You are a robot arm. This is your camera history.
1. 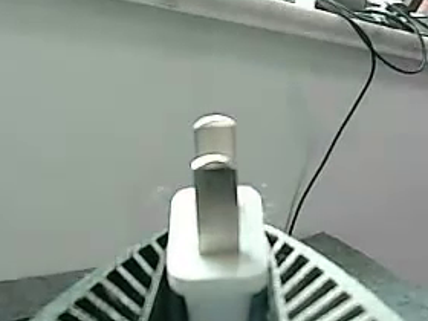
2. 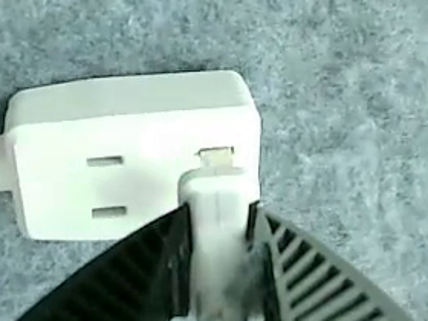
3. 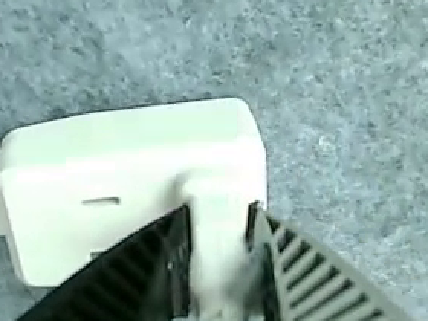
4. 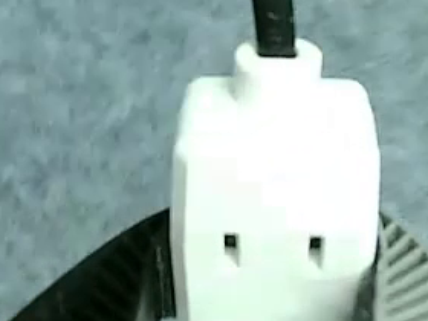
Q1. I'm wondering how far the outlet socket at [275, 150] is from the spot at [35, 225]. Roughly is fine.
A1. Approx. 11 centimetres

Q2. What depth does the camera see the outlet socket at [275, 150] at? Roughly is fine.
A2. Approx. 11 centimetres

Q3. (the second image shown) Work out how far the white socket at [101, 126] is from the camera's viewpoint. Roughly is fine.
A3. Approx. 13 centimetres

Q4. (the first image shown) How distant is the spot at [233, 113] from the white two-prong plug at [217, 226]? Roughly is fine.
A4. Approx. 55 centimetres

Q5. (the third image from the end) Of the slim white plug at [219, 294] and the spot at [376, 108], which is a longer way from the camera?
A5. The spot at [376, 108]

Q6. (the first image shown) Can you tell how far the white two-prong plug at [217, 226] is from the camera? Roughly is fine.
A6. Approx. 12 centimetres

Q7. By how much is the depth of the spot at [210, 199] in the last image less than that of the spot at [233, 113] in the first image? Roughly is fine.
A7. 55 centimetres

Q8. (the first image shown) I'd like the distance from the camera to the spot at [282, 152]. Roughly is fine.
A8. Approx. 73 centimetres

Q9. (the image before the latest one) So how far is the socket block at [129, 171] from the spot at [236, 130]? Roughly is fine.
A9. Approx. 2 centimetres

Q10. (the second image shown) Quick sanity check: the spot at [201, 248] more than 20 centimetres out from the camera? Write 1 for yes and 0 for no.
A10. 0

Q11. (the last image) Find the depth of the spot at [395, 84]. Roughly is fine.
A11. Approx. 17 centimetres

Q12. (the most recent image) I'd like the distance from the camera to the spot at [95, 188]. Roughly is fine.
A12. Approx. 19 centimetres

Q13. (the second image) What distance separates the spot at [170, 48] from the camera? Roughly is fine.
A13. Approx. 15 centimetres

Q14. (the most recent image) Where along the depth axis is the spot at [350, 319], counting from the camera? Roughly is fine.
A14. Approx. 11 centimetres

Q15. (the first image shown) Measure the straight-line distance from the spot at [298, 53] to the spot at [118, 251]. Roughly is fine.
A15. Approx. 27 centimetres

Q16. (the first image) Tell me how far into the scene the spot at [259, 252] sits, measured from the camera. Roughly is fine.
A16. Approx. 12 centimetres

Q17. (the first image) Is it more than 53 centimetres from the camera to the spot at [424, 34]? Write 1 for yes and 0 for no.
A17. 1

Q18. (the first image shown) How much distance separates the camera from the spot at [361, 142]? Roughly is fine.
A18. Approx. 81 centimetres

